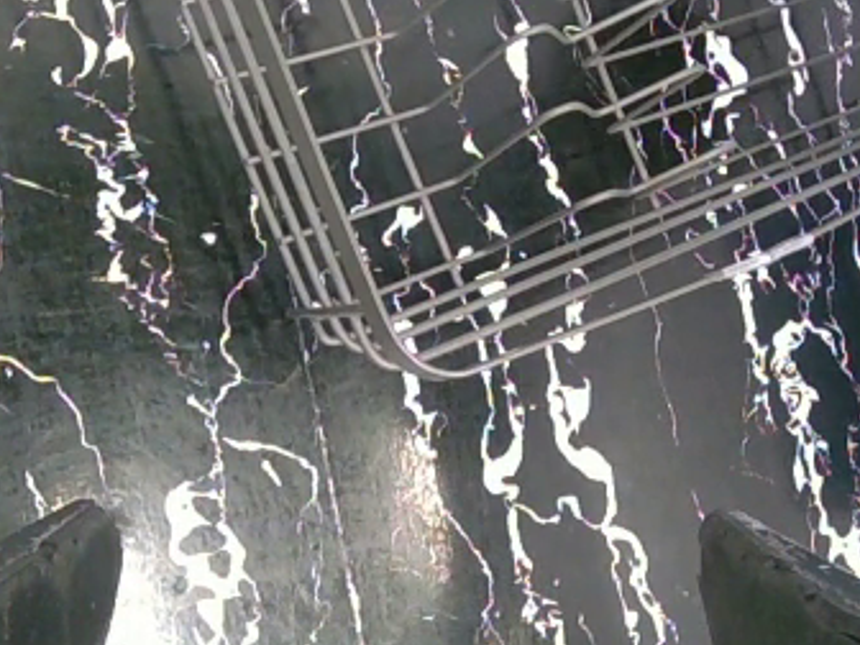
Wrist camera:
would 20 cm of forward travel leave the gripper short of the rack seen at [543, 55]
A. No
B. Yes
B

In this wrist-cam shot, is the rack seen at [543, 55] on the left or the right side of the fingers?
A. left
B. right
B

